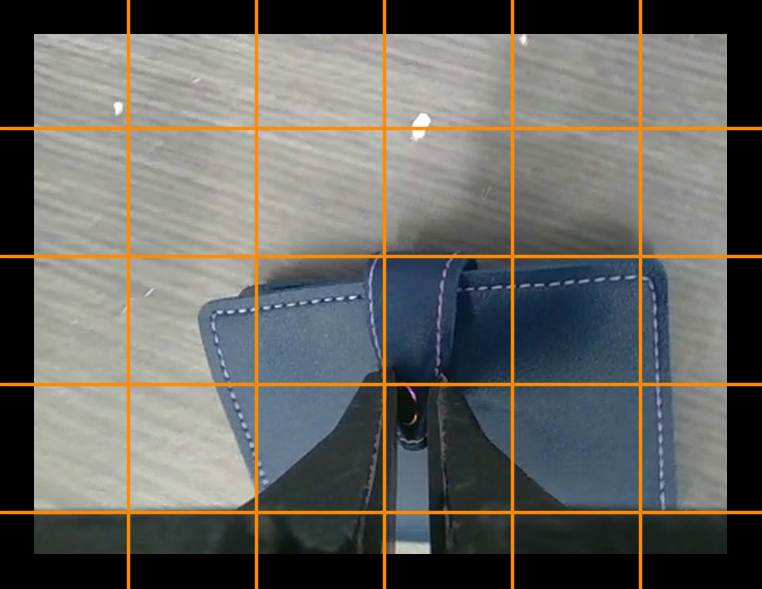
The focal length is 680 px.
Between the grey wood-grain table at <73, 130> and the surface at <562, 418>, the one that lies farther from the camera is the grey wood-grain table at <73, 130>.
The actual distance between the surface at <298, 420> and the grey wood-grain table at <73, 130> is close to 3.9 inches.
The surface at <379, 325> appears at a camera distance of 5.7 inches.
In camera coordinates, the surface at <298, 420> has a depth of 6.5 inches.
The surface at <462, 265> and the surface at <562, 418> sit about 1.6 inches from each other.
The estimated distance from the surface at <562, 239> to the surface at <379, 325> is 1.8 inches.
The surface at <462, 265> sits 5.7 inches from the camera.
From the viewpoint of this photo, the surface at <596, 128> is 5.7 inches away.
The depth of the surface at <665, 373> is 5.5 inches.
